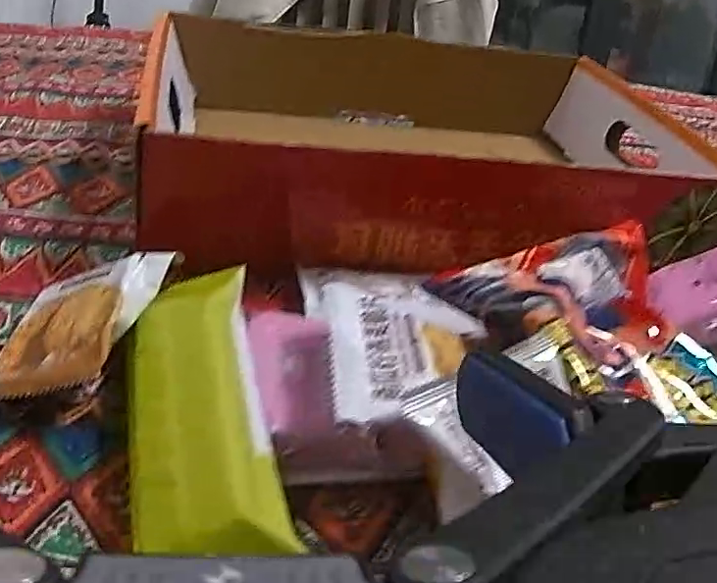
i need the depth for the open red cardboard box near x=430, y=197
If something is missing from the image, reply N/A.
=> Approx. 32.6 cm
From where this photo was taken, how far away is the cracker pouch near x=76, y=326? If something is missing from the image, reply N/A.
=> Approx. 24.2 cm
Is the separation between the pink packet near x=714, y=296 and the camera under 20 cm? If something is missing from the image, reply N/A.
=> No
